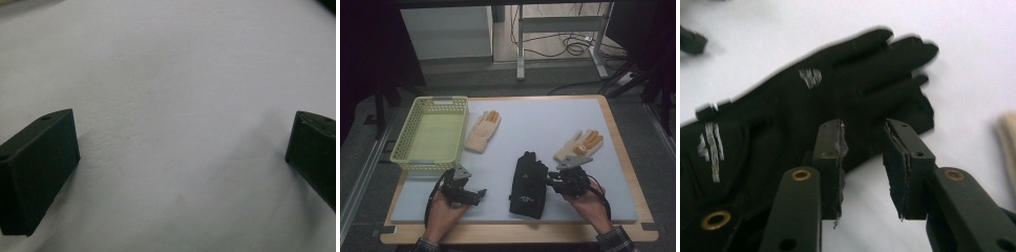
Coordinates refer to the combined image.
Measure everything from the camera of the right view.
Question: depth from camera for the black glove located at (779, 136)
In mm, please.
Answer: around 166 millimeters

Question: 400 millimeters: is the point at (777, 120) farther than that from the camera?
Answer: no

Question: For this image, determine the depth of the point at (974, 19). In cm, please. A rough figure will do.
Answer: around 23 centimeters

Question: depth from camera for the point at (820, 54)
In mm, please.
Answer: around 195 millimeters

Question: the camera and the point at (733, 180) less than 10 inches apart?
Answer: yes

